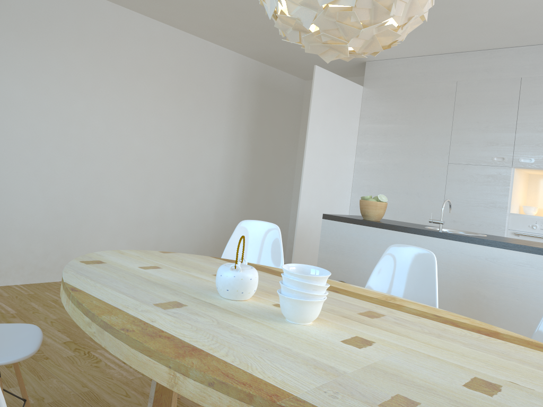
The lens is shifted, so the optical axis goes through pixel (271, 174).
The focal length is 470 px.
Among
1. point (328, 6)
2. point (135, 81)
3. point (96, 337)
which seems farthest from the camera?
point (135, 81)

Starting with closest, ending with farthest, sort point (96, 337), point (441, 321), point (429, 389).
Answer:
point (429, 389), point (96, 337), point (441, 321)

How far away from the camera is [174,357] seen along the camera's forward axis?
3.38ft

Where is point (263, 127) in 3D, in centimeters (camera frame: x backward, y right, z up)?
(-630, -11, 62)

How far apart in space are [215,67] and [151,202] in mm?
1781

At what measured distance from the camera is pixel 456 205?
4.71 metres

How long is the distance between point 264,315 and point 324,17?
0.93 metres

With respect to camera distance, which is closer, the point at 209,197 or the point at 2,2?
the point at 2,2

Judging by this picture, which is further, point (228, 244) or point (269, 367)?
point (228, 244)

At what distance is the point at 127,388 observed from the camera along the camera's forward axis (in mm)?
2414

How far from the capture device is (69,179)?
14.3ft

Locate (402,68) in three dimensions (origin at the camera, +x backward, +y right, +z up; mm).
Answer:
(-5241, 1460, 1176)

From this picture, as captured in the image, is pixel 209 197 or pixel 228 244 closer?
pixel 228 244

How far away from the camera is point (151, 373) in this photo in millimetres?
1061

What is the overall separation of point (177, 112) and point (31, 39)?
1.65 meters

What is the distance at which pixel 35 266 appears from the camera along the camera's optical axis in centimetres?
420

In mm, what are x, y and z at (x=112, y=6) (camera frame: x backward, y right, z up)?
(-4561, -1549, 1632)

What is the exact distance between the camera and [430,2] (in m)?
1.61

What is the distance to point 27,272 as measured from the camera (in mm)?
4151

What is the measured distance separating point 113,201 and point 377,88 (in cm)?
316

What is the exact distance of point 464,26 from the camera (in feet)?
13.6

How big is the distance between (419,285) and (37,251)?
3402 millimetres

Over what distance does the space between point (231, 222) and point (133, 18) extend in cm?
267
